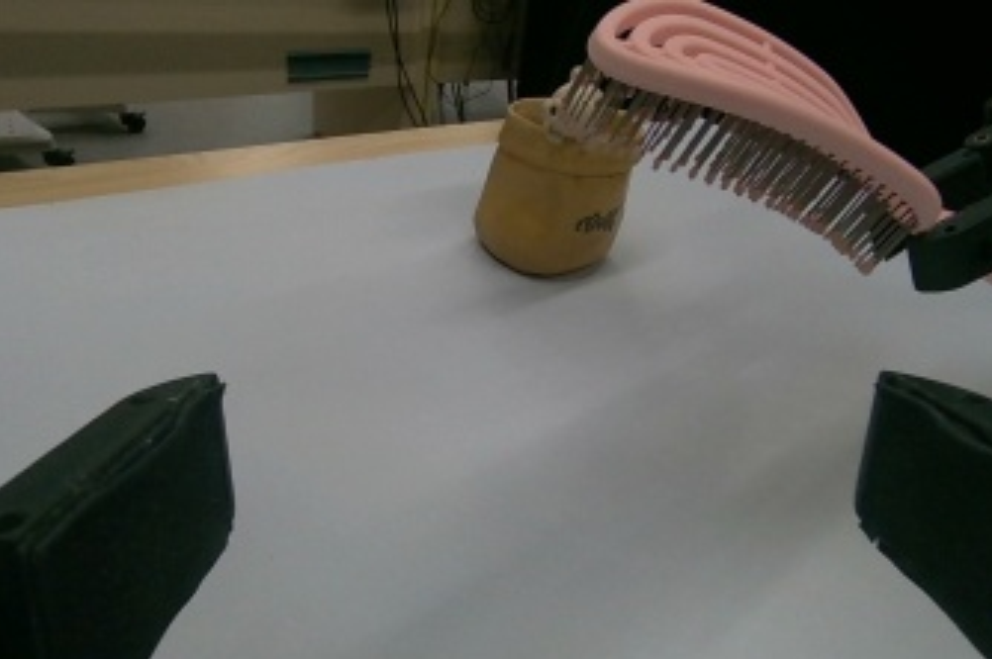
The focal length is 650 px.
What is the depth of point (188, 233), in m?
0.342
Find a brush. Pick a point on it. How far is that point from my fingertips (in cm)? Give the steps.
Where the fingertips would meet: pixel (531, 399), depth ≈ 11.4 cm
Brush: pixel (696, 93), depth ≈ 15.9 cm
Forward = object depth - fingertip depth = 15.9 - 11.4 = 4.5 cm
Right of the fingertips ≈ 4.5 cm
Down from the fingertips ≈ -7.3 cm
Straight-line distance = √(forward² + right² + down²) = √(4.5² + 4.5² + (-7.3)²) = 9.7 cm
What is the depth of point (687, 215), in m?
0.461
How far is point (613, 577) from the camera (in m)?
0.209
